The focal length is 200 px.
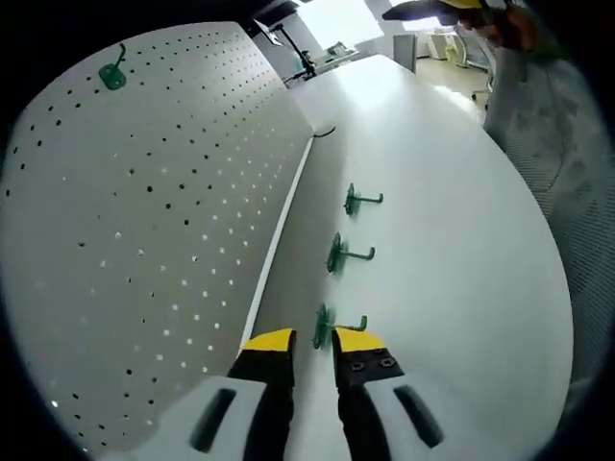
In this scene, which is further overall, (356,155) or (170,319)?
(356,155)

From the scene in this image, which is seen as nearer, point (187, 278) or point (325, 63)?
point (187, 278)

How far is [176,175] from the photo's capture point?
0.529ft

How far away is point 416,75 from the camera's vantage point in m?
0.477

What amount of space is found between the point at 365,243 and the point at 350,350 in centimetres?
14.3

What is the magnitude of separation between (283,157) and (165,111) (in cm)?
22.0

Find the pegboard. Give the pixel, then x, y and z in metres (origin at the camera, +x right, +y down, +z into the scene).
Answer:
(144,221), at (-0.142, -0.012, 0.130)

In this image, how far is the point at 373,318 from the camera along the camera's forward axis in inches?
6.39

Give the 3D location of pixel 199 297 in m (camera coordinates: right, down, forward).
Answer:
(-0.108, 0.060, 0.169)

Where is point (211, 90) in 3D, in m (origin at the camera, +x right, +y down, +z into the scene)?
(-0.134, -0.194, 0.198)

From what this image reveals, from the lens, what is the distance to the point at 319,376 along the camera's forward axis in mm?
151

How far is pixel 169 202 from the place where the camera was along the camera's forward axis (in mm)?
154

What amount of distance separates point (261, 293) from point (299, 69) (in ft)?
7.660

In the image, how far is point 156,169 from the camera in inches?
5.55

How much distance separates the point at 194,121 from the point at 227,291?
7.77 inches

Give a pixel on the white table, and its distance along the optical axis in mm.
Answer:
(452,250), 157 mm

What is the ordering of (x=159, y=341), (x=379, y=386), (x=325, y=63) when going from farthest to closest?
(x=325, y=63), (x=159, y=341), (x=379, y=386)

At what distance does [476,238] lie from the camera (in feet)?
0.481

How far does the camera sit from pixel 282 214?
12.13 inches
